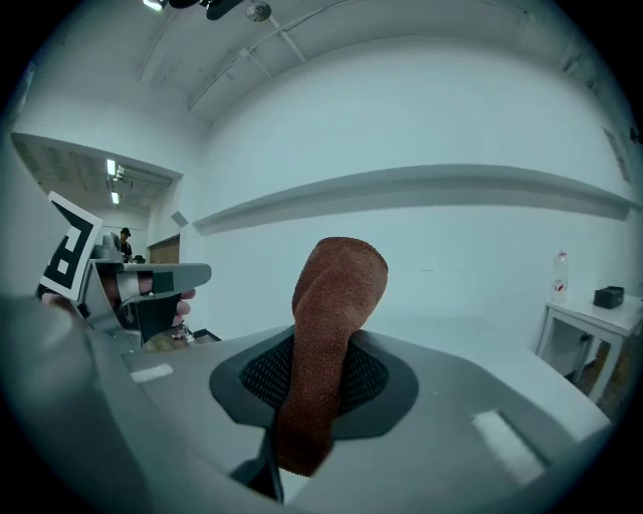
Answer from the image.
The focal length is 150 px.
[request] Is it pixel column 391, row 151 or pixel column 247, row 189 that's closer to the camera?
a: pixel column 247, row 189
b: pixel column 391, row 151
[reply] b
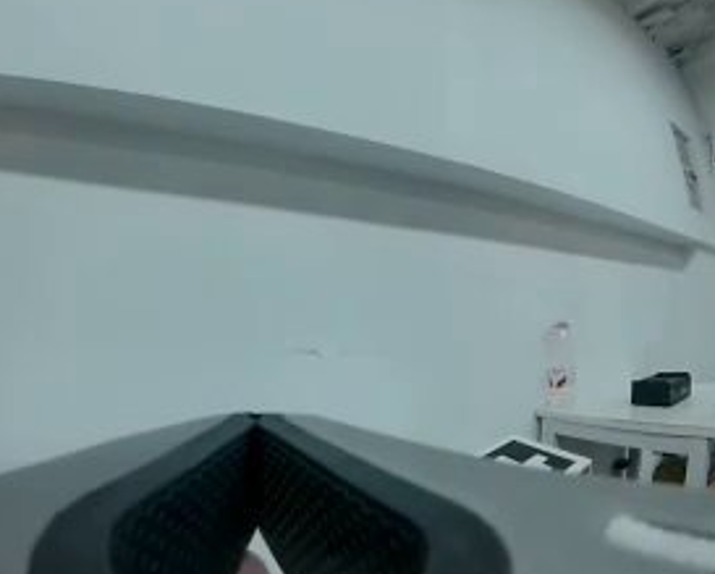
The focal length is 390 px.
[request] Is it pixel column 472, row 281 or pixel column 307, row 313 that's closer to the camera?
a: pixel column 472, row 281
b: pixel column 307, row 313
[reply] b
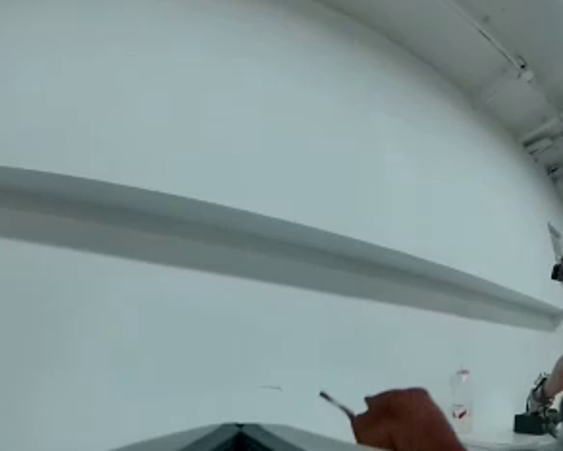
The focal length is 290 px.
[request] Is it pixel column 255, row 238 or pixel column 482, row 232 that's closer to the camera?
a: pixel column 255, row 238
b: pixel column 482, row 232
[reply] a
